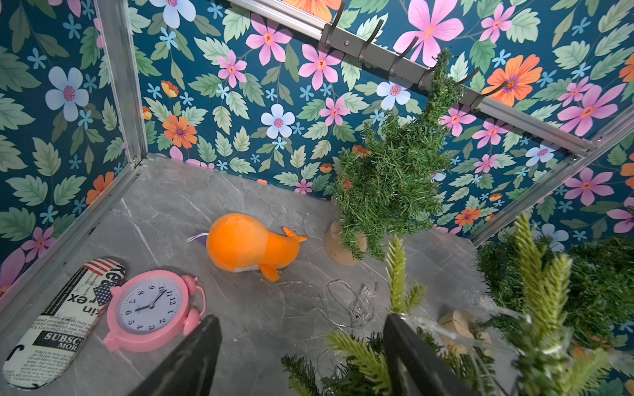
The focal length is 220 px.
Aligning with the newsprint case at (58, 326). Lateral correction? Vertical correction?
Left by 32.9 centimeters, down by 18.5 centimeters

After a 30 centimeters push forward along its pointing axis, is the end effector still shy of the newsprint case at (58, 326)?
No

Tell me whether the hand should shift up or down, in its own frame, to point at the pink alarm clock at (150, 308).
Down

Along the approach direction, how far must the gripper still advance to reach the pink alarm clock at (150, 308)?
Approx. 17.2 centimeters

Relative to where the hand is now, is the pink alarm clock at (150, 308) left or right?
Left

